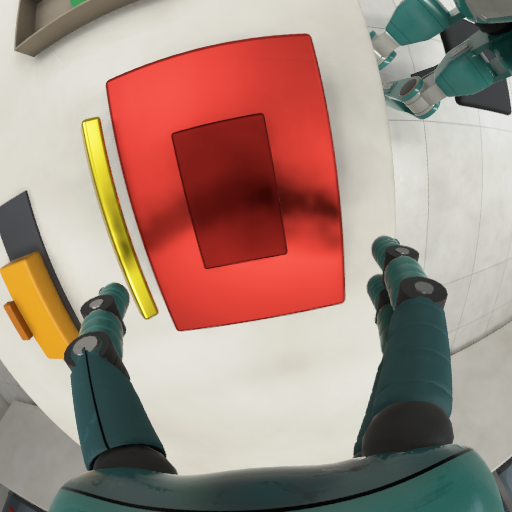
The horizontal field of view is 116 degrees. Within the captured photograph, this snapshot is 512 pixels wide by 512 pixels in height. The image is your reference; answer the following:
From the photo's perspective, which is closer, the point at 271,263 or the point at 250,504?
the point at 250,504

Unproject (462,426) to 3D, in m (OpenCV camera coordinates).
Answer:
(1.392, 1.149, 1.007)

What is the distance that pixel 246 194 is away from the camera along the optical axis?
5.75 inches

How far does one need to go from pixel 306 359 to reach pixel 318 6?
391 millimetres

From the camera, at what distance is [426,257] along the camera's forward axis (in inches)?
48.54

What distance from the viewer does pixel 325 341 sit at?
285 millimetres

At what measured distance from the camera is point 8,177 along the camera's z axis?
18.3 cm

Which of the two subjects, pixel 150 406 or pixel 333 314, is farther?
pixel 150 406

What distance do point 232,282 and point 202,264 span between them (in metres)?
0.025

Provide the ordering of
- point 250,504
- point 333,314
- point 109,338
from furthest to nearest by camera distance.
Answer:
point 333,314
point 109,338
point 250,504

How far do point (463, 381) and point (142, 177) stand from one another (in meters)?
2.293

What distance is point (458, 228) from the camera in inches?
46.29

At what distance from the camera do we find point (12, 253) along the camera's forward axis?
0.701 feet

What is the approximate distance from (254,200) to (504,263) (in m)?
2.304

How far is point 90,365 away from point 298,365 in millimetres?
280

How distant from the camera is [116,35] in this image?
145mm

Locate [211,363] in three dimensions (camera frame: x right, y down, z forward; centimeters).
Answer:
(-5.5, 13.3, 28.9)

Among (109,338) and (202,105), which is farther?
(202,105)

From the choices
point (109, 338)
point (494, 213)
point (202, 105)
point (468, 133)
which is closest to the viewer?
point (109, 338)

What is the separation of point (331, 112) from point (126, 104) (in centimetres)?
16.5

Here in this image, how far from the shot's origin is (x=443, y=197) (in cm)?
110.0

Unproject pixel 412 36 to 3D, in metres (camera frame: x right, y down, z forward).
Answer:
(0.373, -0.524, 0.353)

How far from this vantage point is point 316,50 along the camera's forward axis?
0.167m
